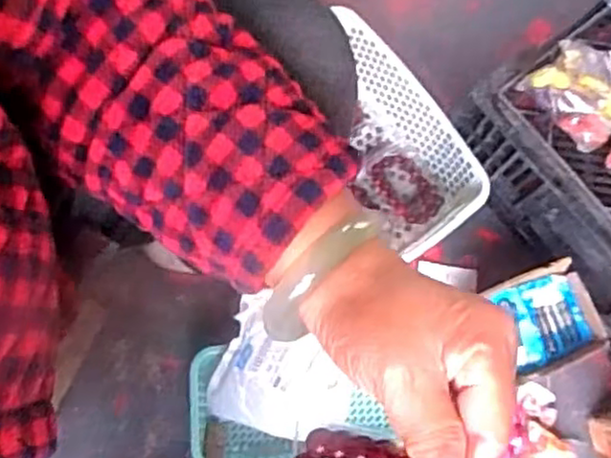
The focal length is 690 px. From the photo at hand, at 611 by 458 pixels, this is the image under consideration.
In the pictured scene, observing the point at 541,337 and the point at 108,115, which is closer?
the point at 108,115

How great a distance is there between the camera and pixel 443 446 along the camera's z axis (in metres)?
0.263

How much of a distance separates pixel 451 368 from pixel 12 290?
17.4 cm

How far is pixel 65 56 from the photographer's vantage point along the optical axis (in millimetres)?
312

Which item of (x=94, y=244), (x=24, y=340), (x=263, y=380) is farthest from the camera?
(x=263, y=380)

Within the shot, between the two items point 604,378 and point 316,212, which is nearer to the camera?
point 316,212

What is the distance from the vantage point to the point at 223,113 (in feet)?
1.003

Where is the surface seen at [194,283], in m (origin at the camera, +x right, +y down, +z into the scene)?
(-0.135, 0.065, 0.843)

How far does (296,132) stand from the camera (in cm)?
30.5

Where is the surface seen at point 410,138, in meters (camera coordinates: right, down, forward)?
(0.130, -0.113, 0.858)

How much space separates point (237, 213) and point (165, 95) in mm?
63

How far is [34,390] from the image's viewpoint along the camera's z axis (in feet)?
0.995

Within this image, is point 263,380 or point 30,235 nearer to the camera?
point 30,235

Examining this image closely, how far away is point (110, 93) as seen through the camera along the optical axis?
1.021 feet

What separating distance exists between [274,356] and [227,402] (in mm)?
102

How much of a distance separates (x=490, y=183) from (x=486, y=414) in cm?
55.1

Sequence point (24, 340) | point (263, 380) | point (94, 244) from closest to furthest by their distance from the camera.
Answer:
point (24, 340)
point (94, 244)
point (263, 380)

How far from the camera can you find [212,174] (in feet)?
0.980

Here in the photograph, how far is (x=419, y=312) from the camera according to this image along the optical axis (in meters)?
0.267

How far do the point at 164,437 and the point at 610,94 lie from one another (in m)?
0.591

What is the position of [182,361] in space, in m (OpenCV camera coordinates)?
(-0.142, 0.153, 0.803)

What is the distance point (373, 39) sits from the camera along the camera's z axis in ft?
2.722
